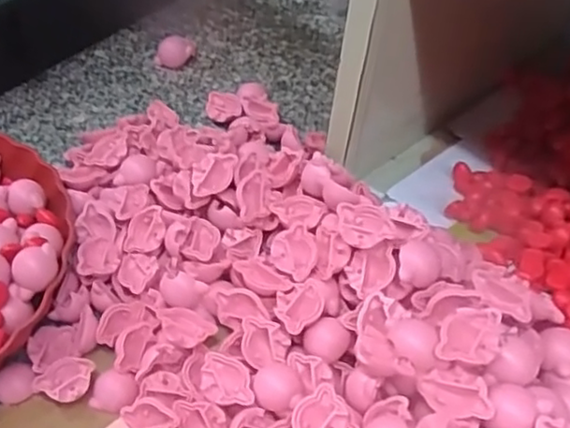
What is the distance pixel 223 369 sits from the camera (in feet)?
1.240

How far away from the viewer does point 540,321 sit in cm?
40.8

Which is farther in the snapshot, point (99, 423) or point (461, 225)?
point (461, 225)

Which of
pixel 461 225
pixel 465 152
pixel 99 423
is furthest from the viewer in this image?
pixel 465 152

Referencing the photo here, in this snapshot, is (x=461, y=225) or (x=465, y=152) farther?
(x=465, y=152)

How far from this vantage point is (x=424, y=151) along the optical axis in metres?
0.537

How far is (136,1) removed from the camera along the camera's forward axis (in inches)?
25.88

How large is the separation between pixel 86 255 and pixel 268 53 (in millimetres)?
307

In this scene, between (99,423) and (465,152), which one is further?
(465,152)

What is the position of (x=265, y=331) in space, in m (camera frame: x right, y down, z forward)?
(-0.014, 0.071, 0.393)

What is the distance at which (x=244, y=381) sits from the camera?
1.223ft

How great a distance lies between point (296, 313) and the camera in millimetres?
394

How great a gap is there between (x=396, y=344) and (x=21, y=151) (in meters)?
0.299

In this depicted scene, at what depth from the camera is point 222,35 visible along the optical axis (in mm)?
657

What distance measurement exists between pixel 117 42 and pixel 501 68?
0.345m

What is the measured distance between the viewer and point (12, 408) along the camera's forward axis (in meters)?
0.371

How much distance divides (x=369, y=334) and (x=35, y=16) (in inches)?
16.46

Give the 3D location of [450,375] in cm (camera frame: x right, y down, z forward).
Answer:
(8.4, 8.5, 35.8)

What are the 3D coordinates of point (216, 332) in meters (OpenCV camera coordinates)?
(-0.044, 0.075, 0.402)

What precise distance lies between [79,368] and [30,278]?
64mm

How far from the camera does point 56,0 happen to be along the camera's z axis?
22.97 inches

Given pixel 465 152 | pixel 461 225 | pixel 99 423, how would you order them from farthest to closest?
1. pixel 465 152
2. pixel 461 225
3. pixel 99 423

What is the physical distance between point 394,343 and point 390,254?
62 millimetres
